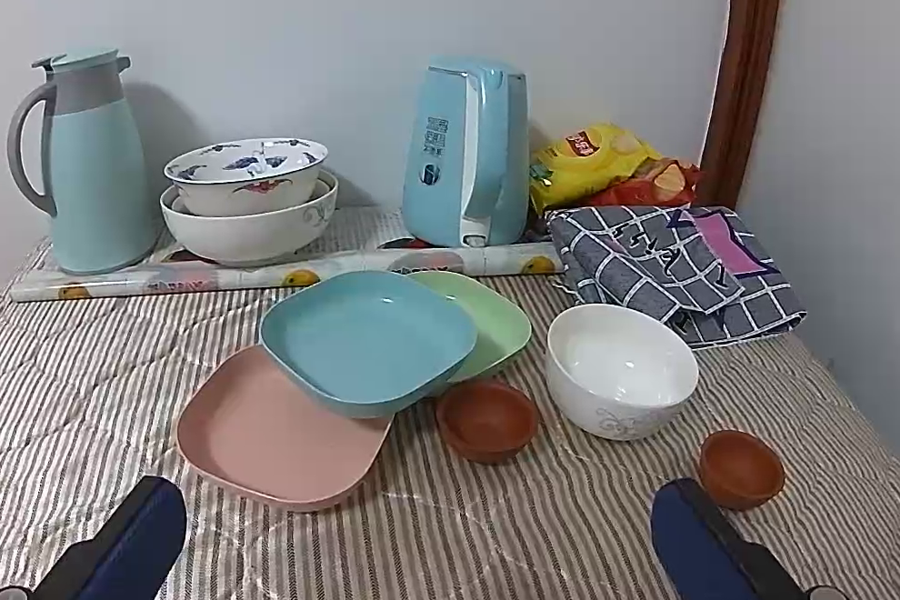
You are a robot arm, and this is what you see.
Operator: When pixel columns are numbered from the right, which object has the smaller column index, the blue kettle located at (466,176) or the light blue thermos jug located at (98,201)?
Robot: the blue kettle
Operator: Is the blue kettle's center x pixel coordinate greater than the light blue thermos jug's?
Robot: yes
